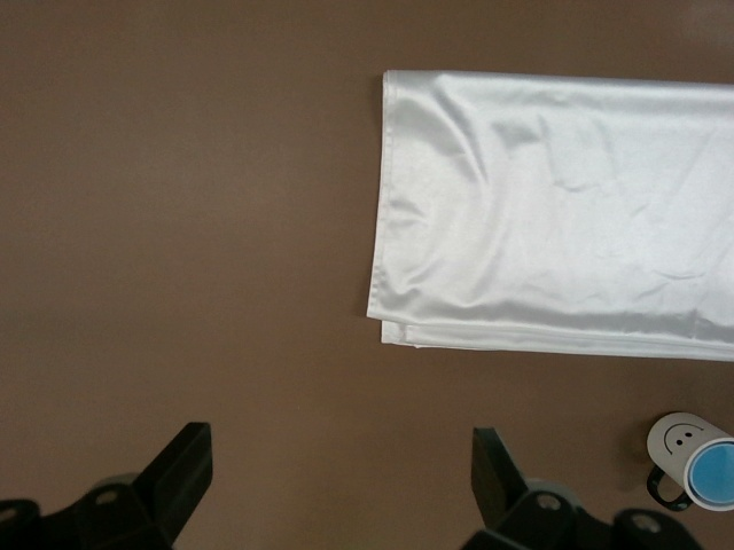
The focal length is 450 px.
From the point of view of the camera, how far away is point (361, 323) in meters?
0.597

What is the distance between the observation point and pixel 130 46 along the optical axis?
558mm

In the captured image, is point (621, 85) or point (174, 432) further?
point (174, 432)

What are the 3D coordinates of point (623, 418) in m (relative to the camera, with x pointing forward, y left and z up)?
(0.608, -0.349, -0.192)

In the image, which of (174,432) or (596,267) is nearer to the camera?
(596,267)

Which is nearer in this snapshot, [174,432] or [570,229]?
[570,229]

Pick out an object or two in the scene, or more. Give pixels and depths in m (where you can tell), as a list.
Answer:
- blue cup (723, 472)
- mug (679, 433): 0.566 m

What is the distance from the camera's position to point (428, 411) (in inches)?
24.05

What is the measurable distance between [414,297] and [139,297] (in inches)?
14.56

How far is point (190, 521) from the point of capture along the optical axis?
63.6cm

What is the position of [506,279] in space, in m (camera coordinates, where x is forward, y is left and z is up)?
(0.583, -0.178, 0.001)

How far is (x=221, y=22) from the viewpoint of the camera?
0.553 meters

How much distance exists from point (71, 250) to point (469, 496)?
0.643 meters

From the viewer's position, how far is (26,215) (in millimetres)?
585

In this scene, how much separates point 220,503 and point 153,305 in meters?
0.299

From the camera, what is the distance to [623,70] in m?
0.553

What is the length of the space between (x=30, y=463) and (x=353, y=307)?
0.514m

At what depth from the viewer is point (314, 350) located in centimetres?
60.3
